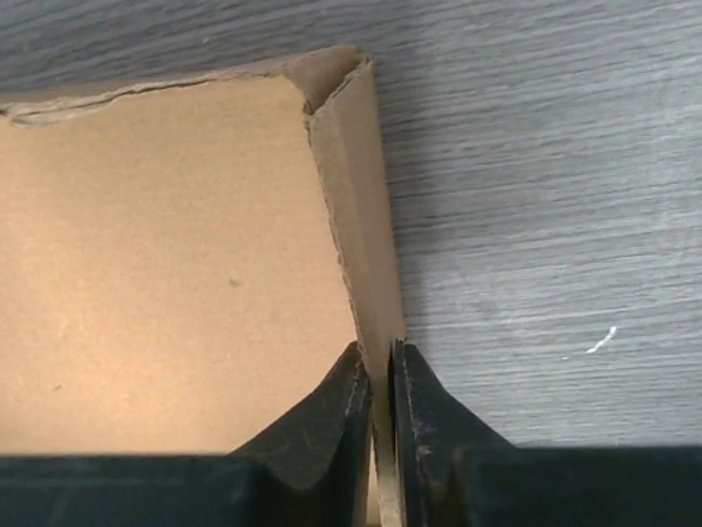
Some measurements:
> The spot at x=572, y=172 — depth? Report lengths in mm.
153
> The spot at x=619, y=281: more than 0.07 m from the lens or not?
Yes.
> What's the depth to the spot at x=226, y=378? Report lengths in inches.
8.3
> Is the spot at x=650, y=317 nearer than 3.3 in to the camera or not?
No.
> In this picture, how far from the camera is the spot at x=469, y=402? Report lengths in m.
0.193
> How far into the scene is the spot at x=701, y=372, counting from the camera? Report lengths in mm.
170
